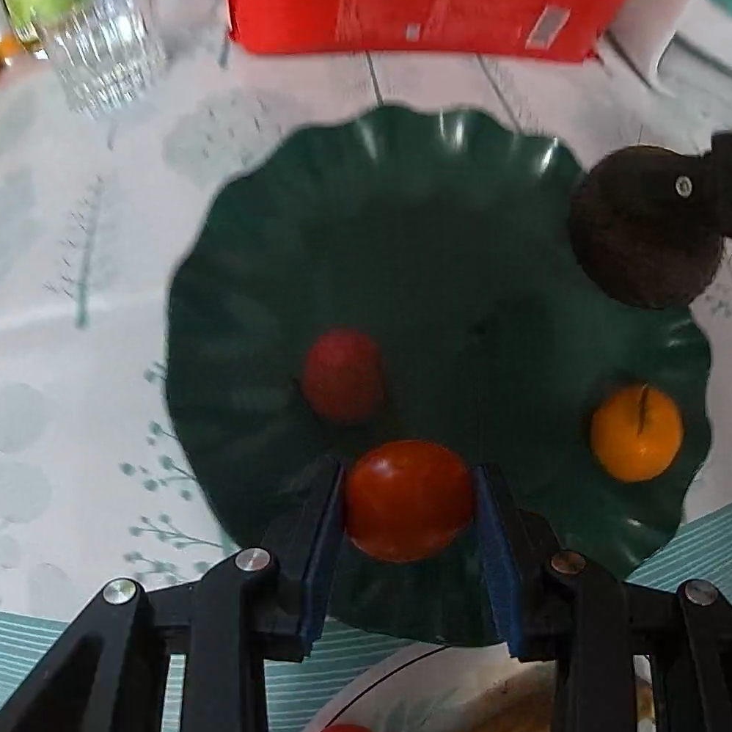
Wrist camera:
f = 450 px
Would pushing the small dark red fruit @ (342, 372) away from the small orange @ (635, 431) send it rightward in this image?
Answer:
no
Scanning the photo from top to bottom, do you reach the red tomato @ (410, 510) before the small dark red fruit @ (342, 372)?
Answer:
no
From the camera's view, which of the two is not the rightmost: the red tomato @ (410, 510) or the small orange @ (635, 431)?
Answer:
the red tomato
